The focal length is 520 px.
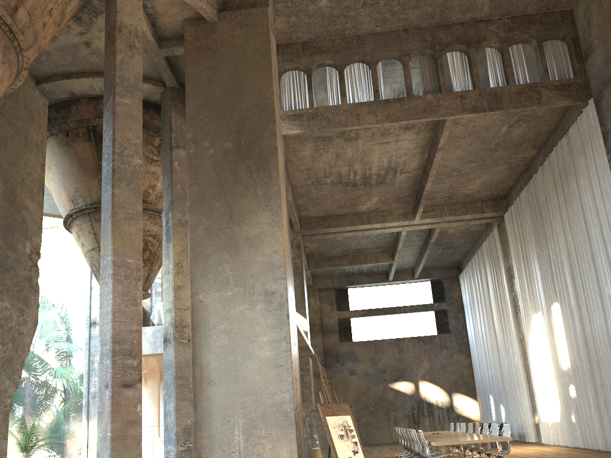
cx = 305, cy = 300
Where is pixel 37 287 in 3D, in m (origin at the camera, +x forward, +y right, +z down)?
(7.16, -3.66, -0.17)

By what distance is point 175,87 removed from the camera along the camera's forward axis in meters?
7.75

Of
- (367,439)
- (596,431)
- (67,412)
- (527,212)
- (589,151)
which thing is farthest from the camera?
(67,412)

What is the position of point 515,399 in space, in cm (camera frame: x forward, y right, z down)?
(2084, 836, 395)

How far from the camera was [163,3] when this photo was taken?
6.40 m

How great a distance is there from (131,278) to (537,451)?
14926 millimetres

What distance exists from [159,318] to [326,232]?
31.1ft

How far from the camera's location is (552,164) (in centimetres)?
1559

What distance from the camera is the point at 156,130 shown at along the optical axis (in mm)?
8231

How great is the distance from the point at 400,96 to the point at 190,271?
17426mm

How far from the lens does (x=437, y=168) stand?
17.6 metres

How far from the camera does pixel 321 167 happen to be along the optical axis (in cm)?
1698

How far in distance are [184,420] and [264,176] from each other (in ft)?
10.5

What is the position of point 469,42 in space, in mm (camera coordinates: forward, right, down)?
(13973, 4364, -6874)

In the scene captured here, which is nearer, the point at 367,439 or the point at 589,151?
the point at 589,151

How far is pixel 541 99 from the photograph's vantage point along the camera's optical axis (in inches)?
528

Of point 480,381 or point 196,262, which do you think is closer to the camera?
point 196,262

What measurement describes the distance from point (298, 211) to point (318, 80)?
4839mm

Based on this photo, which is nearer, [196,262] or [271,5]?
[196,262]

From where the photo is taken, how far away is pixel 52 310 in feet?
149

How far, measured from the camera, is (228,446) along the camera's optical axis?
5.42 metres

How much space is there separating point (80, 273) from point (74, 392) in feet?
77.7

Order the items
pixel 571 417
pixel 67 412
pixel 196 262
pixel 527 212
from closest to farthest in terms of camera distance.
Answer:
pixel 196 262, pixel 571 417, pixel 527 212, pixel 67 412
